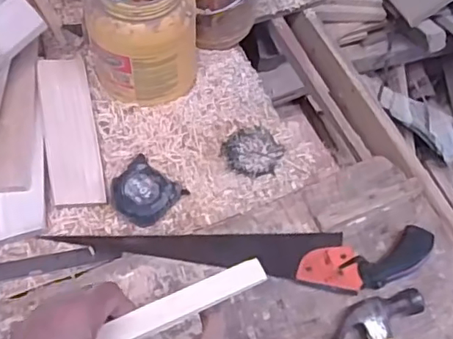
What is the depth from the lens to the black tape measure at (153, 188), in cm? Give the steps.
Edges: (119, 174), (165, 214)
Actual size parallel to the image plane ≈ 8.5 cm
Apparent size = √((165 - 119)² + (214 - 174)²) = 61 px
Focal length ≈ 560 px
Depth = focal length · actual size / apparent size = 560 · 8.5 / 61 = 78.0 cm
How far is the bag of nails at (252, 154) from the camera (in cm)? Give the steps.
Edges: (220, 150), (285, 150)
Actual size parallel to the image plane ≈ 9.8 cm
Apparent size = 285 - 220 = 65 px
Depth = focal length · actual size / apparent size = 560 · 9.8 / 65 = 84.4 cm
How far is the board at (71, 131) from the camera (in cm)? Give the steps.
Edges: (59, 59), (80, 204)
Actual size parallel to the image plane ≈ 21.5 cm
Apparent size = √((80 - 59)² + (204 - 59)²) = 147 px
Depth = focal length · actual size / apparent size = 560 · 21.5 / 147 = 81.9 cm
